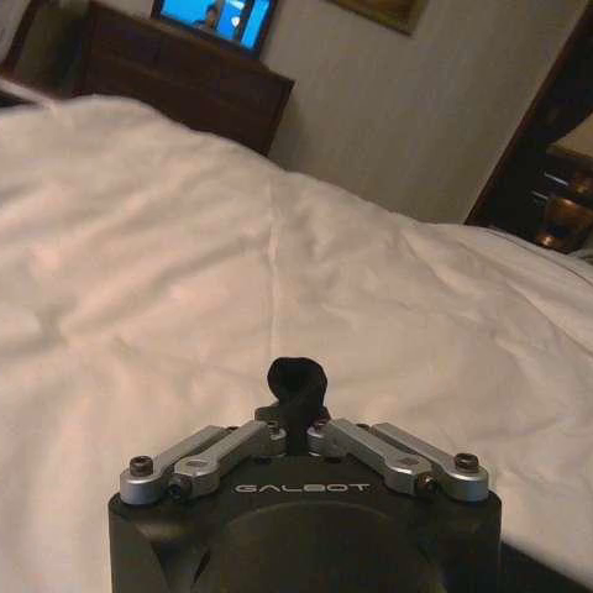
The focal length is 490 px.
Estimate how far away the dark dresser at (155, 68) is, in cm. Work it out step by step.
Real size ~ 110.4 cm
Edge pixels: (83, 45), (282, 110)
Apparent size = sqrt((282 - 83)**2 + (110 - 45)**2) = 209 px
Depth = focal length * real size / apparent size = 490 * 110.4 / 209 = 258.8 cm
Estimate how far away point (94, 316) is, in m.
0.386
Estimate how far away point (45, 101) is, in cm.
136.1
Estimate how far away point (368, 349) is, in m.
0.505
